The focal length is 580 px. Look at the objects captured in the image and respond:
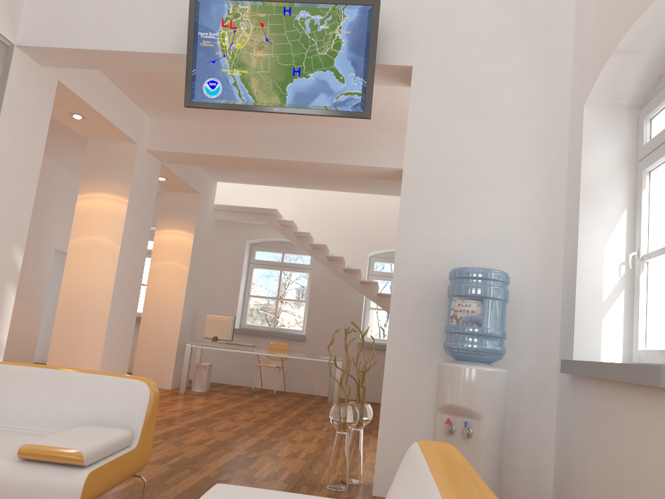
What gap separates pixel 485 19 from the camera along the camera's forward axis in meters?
4.21

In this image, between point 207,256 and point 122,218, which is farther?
point 207,256

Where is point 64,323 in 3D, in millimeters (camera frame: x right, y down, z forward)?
(-3029, 841, 6511)

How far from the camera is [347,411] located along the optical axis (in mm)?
3814

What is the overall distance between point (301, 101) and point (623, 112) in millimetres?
2152

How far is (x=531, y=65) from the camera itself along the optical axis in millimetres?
4114

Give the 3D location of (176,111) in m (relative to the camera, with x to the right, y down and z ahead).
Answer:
(-1.81, -1.61, 6.72)

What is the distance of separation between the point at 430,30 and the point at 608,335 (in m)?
2.45

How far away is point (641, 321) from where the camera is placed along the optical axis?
334 cm

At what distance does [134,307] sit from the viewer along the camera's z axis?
7.09 meters

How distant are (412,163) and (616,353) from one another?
179cm

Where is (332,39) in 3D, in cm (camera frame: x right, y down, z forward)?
(0, -149, 409)

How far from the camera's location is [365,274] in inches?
410

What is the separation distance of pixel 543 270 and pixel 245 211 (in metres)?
6.86

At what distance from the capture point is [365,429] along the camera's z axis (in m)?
6.63

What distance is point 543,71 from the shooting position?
410 centimetres

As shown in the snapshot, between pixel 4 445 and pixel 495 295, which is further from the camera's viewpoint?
pixel 495 295

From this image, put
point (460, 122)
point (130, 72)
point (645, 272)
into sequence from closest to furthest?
point (645, 272), point (460, 122), point (130, 72)

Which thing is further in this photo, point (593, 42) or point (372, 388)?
point (372, 388)

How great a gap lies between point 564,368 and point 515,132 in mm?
1657

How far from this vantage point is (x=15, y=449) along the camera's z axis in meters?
2.43

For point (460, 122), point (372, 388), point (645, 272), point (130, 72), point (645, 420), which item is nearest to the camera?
point (645, 420)

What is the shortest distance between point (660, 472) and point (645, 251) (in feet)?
5.14
